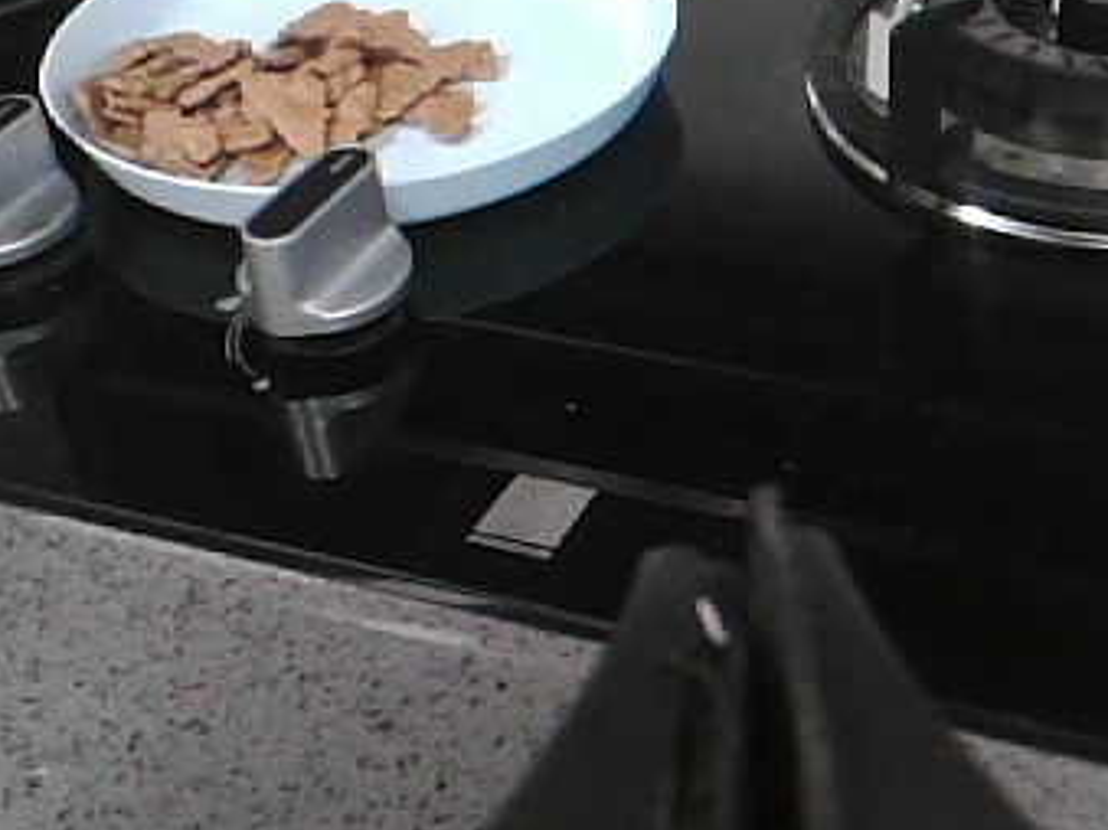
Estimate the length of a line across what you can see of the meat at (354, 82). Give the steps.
Actual size ≈ 11.8 cm
Opposite edges: (96, 135), (500, 53)
Size in the image = sqrt((500 - 96)^2 + (135 - 53)^2) = 412 px
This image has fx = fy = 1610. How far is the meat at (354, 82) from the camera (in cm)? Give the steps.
Distance from the camera = focal length * actual size / size in the image = 1610 * 11.8 / 412 = 46.1 cm
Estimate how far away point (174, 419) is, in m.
0.37
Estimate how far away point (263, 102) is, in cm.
45.7
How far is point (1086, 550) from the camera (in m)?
0.33
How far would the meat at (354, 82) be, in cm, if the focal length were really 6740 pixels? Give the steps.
Distance from the camera = focal length * actual size / size in the image = 6740 * 11.8 / 412 = 193.0 cm
